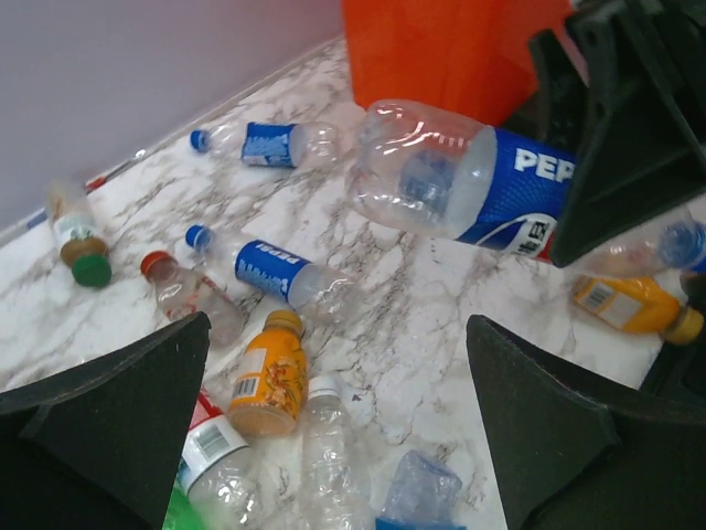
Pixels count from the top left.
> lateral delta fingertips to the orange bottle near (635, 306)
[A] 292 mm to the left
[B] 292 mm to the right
B
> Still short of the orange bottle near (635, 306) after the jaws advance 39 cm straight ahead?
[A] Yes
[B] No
B
